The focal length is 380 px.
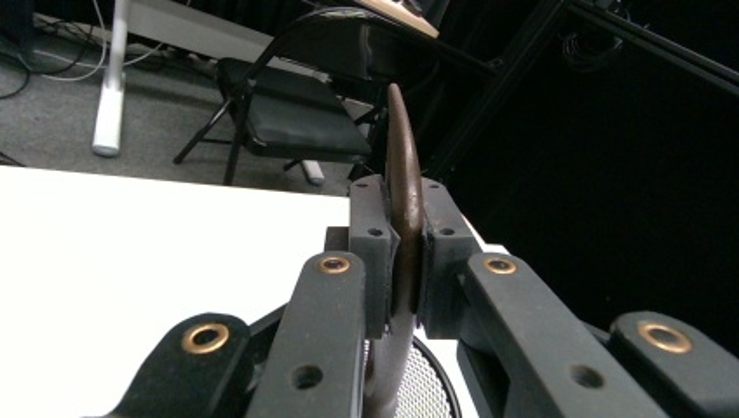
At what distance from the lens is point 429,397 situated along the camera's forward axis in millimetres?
198

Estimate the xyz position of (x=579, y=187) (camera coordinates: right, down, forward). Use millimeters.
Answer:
(619, -65, 1109)

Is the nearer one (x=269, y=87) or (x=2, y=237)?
(x=2, y=237)

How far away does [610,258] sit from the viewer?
1032 mm

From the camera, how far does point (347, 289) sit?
6.9 centimetres

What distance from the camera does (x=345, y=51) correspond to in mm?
840

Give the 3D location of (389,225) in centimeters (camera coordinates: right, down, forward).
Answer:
(0.5, 0.4, 9.2)

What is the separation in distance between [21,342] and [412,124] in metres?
1.290

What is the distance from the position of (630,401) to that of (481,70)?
1301mm

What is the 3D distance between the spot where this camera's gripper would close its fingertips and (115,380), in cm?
20.8

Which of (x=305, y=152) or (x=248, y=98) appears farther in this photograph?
(x=305, y=152)

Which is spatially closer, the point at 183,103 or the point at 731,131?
the point at 731,131

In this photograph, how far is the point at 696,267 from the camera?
0.886 metres

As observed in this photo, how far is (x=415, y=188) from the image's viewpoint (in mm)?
93

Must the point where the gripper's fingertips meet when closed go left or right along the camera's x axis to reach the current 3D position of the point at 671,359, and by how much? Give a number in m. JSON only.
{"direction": "right", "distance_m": 0.034}

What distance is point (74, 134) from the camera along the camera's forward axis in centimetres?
120.4

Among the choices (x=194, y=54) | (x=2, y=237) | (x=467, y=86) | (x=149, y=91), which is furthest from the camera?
(x=194, y=54)

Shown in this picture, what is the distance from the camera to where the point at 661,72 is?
951mm

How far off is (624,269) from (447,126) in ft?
2.365

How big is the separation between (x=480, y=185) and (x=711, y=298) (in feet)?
2.320

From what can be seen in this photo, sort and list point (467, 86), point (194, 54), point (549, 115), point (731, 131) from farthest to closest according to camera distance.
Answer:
point (194, 54) → point (467, 86) → point (549, 115) → point (731, 131)

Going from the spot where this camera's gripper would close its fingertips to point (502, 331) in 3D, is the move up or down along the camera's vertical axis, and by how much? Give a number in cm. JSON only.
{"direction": "down", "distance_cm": 1.8}

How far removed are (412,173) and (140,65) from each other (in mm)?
1965

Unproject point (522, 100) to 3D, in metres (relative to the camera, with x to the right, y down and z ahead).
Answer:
(0.509, -0.364, 1.258)

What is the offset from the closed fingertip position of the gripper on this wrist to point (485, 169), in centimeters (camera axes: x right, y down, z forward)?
(40.8, -14.4, 125.2)

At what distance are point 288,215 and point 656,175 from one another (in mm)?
987

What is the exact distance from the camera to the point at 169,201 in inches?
13.80
